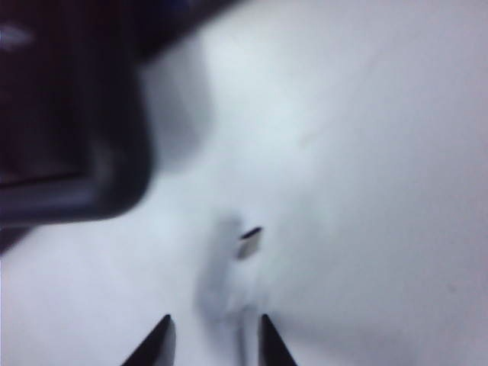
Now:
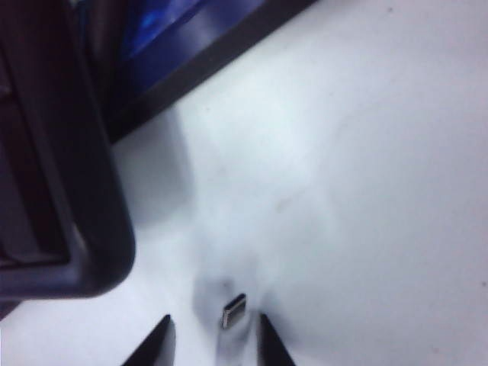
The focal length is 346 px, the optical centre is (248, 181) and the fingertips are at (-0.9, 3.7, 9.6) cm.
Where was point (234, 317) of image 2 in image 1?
[249, 249]
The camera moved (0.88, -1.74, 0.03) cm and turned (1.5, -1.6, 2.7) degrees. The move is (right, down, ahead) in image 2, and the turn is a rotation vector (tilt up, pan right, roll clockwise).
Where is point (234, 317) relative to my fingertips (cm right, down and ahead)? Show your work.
Same point in image 1: (249, 249)
Lens distortion: small
Corrected for the turn = (249, 249) rotated by (-1.5, 1.6, -2.7) degrees = (262, 258)
Disparity in y = 258 − 317 = -59 px
Pixels from centre = 258 − 181 = 77 px
Depth = (focal length × move down − pixels from centre × move ahead) ÷ disparity = (346 × (-1.74) − 77 × 0.03) ÷ (-59) = (-602.04 − 2.31) ÷ (-59) = -604.35 ÷ (-59) = 10.2 cm
Right of the camera = (x − centre x) × depth ÷ focal length = (234 − 248) × 10.2 ÷ 346 = -0.4 cm
Down from the camera = (y − centre y) × depth ÷ focal length = (317 − 181) × 10.2 ÷ 346 = 4.0 cm
Offset = (right, down, depth) − fingertips = (-0.4, 4.0, 10.2) − (-0.9, 3.7, 9.6) = (0.5, 0.3, 0.6) cm
Between the fingers? yes
